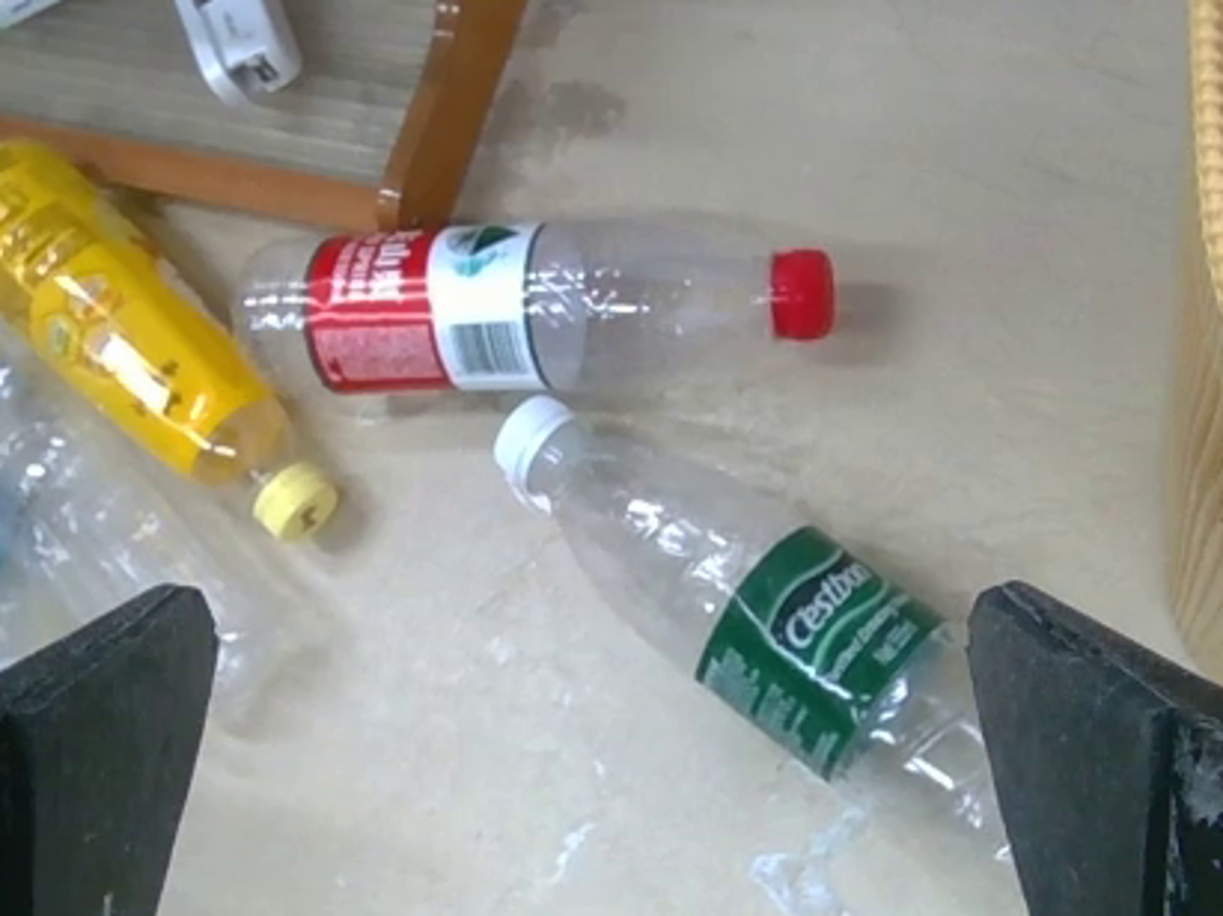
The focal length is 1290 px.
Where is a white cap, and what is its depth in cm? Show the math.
Pixel: (537, 417)
Edges: (515, 492), (544, 396)
Apparent size = √((544 - 515)² + (492 - 396)²) = 100 px
True size ≈ 3.6 cm
Depth = focal length × true size / apparent size = 1290 × 3.6 / 100 = 46.4 cm
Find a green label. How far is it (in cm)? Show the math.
Pixel: (816, 634)
Edges: (757, 724), (871, 568)
Apparent size = √((871 - 757)² + (724 - 568)²) = 193 px
True size ≈ 6.1 cm
Depth = focal length × true size / apparent size = 1290 × 6.1 / 193 = 40.8 cm
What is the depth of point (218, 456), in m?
0.506
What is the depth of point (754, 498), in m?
0.429
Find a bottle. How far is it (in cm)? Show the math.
Pixel: (28, 230)
Edges: (86, 395), (190, 298)
Apparent size = √((190 - 86)² + (395 - 298)²) = 142 px
True size ≈ 5.7 cm
Depth = focal length × true size / apparent size = 1290 × 5.7 / 142 = 51.8 cm
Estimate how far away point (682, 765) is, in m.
0.459
